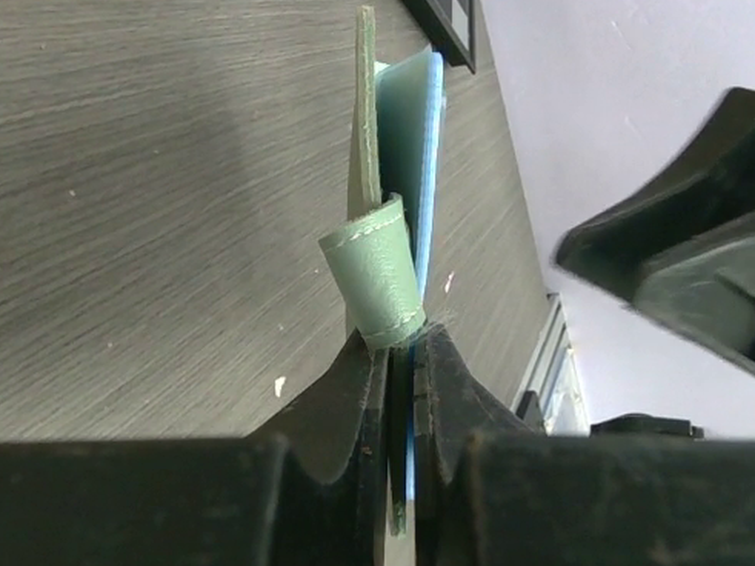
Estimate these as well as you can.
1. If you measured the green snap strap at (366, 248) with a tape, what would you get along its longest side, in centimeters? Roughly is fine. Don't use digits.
two centimetres
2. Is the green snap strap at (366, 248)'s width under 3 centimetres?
yes
